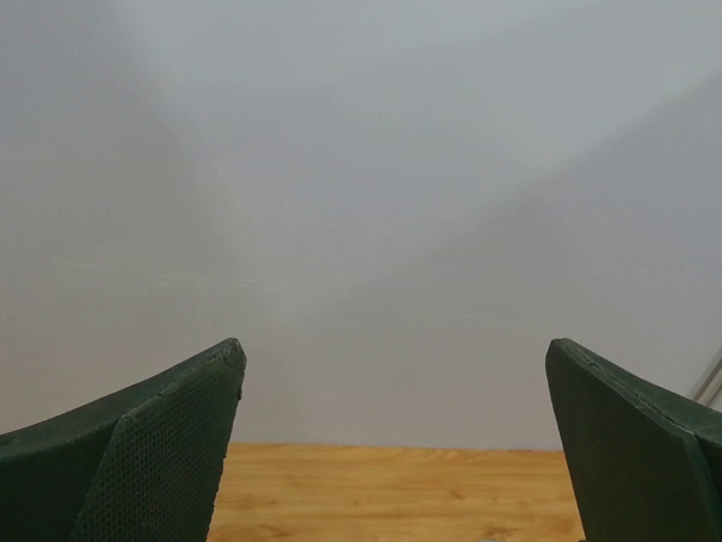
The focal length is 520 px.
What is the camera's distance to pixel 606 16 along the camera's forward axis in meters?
0.51

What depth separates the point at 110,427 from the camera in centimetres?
8.1

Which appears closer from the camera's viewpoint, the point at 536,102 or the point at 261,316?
the point at 536,102

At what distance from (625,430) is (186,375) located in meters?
0.09

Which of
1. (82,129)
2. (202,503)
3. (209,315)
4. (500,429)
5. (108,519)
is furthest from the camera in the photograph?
(500,429)

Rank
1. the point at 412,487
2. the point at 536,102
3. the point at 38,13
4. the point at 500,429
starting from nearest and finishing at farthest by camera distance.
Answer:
the point at 38,13
the point at 536,102
the point at 412,487
the point at 500,429

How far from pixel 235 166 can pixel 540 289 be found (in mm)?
413

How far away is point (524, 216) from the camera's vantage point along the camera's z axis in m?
0.61

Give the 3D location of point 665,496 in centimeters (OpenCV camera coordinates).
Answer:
(5.2, 3.8, 8.3)

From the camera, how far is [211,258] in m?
0.56

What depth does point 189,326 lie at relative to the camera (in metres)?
0.59

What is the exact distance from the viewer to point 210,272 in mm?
568

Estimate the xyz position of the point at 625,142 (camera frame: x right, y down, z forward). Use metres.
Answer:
(0.316, -0.153, 0.590)

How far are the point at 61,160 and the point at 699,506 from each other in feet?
1.78

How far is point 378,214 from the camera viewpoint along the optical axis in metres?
0.57

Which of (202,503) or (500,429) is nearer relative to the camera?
(202,503)

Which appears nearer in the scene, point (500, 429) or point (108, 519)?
point (108, 519)

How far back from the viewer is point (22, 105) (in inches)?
18.15

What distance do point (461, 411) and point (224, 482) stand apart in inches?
13.34

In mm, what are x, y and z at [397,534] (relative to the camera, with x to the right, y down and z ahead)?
(46, 322, 622)

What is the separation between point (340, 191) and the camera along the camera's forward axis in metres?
0.55

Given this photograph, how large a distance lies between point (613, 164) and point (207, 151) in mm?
464

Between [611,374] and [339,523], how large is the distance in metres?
0.58
